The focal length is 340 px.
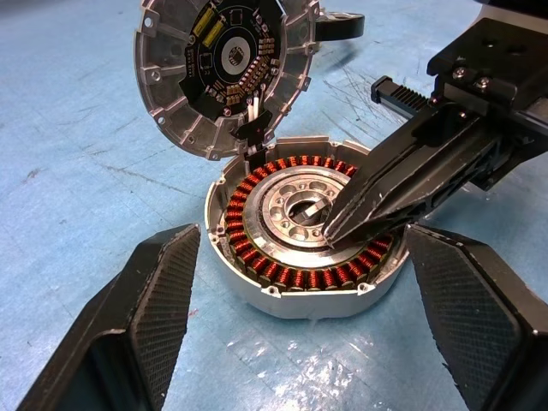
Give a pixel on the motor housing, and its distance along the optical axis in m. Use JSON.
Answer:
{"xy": [304, 292], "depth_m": 0.121}

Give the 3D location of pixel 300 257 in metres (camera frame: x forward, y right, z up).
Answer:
(0.132, 0.010, -0.019)

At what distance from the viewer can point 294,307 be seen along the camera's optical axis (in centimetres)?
12.7

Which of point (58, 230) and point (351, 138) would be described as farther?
point (351, 138)

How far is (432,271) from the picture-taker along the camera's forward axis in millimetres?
92

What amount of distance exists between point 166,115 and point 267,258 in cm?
6.5

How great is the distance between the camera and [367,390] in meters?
0.128

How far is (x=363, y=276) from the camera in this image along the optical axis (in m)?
0.129

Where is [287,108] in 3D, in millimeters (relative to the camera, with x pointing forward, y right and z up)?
(165, 6, 49)

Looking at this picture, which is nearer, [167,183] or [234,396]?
[234,396]

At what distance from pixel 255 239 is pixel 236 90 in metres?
0.064

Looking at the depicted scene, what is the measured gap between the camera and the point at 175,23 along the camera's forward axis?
0.357 ft

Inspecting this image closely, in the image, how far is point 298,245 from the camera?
0.134 m

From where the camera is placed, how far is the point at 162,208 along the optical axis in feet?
0.613

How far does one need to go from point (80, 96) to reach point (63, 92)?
16mm

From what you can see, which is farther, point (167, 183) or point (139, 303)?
point (167, 183)

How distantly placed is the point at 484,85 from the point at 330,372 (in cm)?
11.8

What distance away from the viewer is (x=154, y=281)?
0.233 feet
